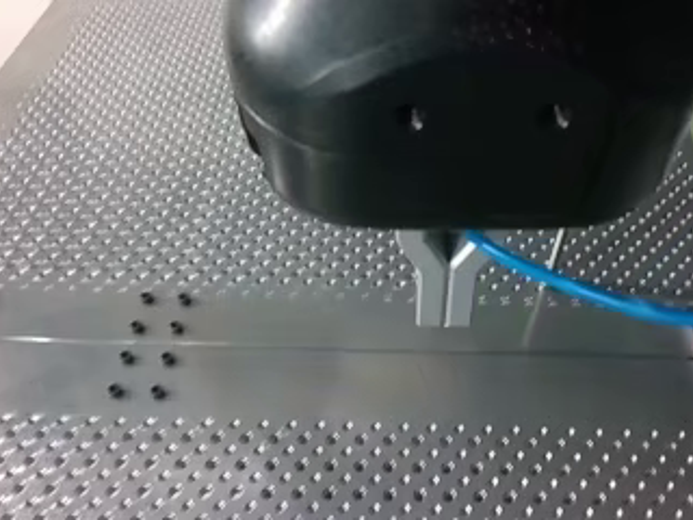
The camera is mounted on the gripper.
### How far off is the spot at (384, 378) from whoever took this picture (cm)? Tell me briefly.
The depth of the spot at (384, 378) is 49.5 centimeters.

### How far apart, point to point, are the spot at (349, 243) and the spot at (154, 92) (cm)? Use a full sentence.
The estimated distance from the spot at (154, 92) to the spot at (349, 243) is 33.2 centimeters.

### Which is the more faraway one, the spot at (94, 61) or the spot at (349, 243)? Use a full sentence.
Comparing the spot at (94, 61) with the spot at (349, 243), the object at greater depth is the spot at (94, 61).

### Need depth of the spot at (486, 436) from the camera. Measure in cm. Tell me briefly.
The depth of the spot at (486, 436) is 45.9 centimeters.

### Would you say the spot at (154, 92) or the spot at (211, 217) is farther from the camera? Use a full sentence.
As for the spot at (154, 92) and the spot at (211, 217), the farther away is the spot at (154, 92).

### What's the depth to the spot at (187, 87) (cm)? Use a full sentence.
The distance between the lens and the spot at (187, 87) is 78.1 centimeters.

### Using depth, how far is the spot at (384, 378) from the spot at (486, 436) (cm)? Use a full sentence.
Measured in 3D, the distance from the spot at (384, 378) to the spot at (486, 436) is 8.7 centimeters.

